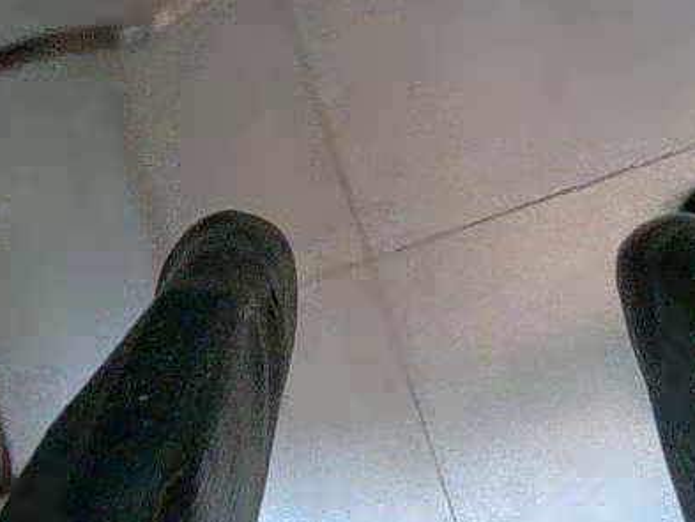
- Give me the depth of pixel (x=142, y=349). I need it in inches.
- 2.8 in from the camera.
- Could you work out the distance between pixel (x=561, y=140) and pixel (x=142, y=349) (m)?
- Looks like 0.591 m.
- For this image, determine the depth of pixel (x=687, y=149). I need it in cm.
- The depth is 57.5 cm.
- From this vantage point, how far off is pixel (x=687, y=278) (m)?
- 0.079 m from the camera.
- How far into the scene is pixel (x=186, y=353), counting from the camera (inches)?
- Around 2.7 in.
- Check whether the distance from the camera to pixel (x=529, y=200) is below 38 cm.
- Nope.
